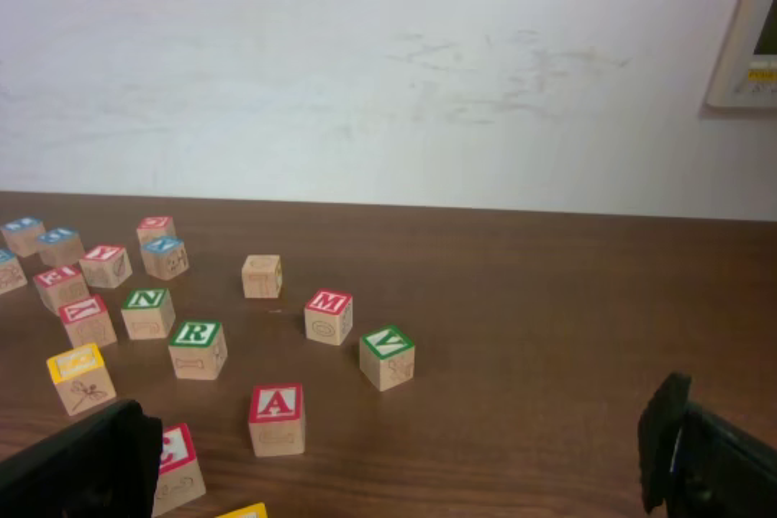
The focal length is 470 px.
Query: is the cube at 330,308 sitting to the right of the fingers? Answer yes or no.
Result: no
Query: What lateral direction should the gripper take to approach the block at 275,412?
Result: left
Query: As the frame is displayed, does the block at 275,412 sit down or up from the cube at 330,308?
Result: down
